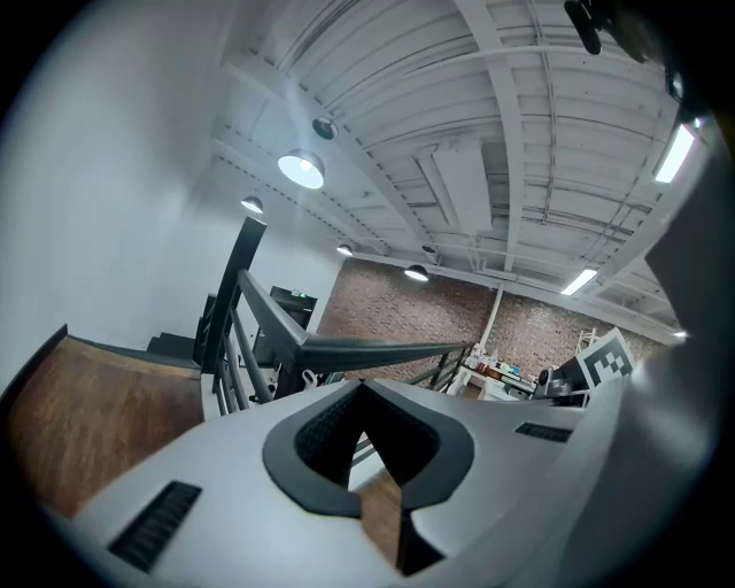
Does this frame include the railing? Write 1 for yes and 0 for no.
1
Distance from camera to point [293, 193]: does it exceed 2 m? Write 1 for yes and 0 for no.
1
